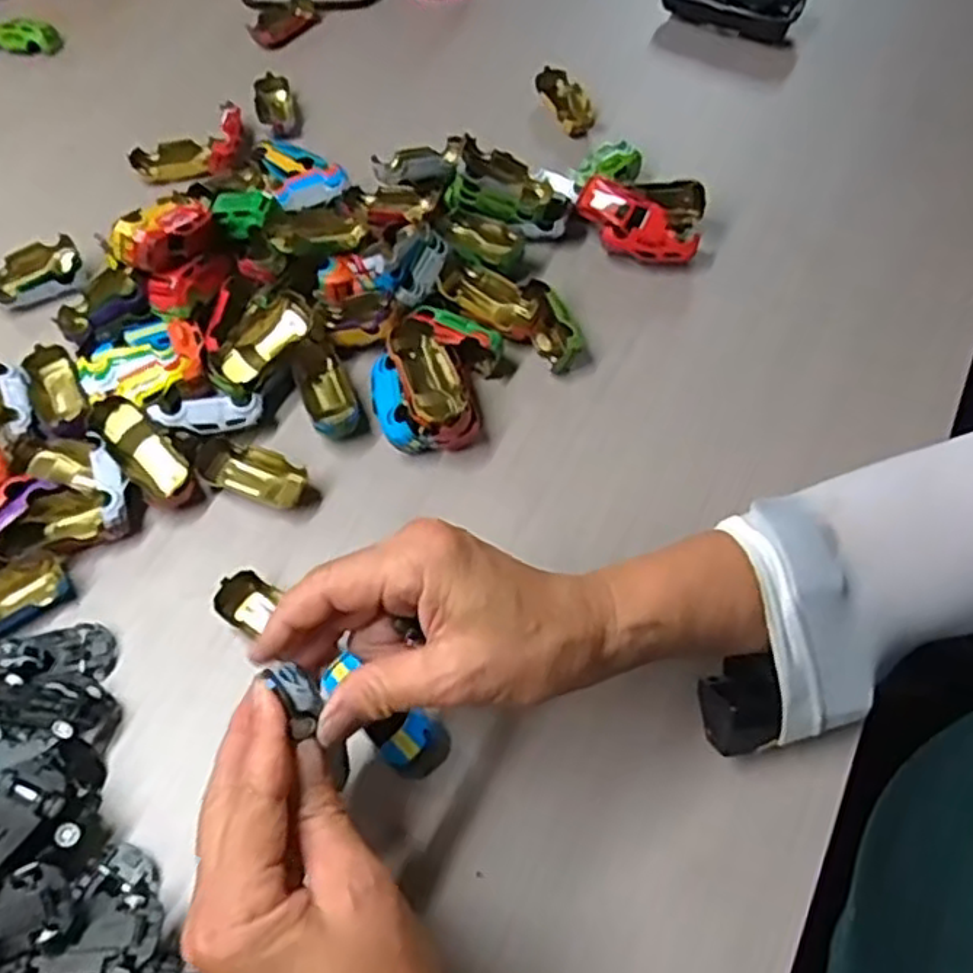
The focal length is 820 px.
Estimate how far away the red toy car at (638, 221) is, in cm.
53.5
